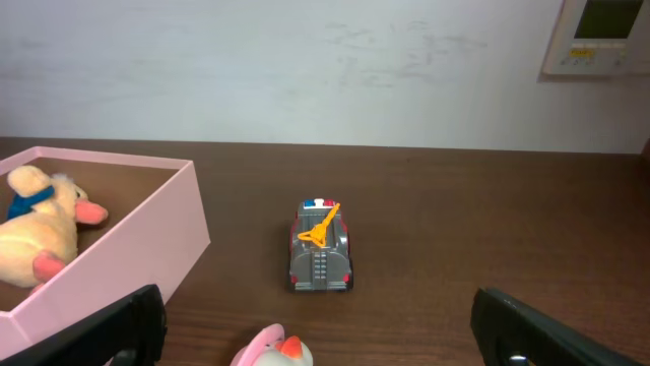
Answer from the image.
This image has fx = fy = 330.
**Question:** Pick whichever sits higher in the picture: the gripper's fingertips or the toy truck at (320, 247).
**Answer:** the toy truck at (320, 247)

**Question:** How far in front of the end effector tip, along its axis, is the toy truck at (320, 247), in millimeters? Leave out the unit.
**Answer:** 154

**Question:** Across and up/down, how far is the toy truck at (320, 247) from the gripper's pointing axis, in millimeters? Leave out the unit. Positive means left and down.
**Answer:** (+2, +92)

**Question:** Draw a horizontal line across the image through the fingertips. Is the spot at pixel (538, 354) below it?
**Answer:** yes

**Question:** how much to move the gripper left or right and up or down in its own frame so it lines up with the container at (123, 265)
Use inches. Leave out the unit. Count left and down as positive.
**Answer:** (+6, +3)

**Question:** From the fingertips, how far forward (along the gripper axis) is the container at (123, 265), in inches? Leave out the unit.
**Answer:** 5

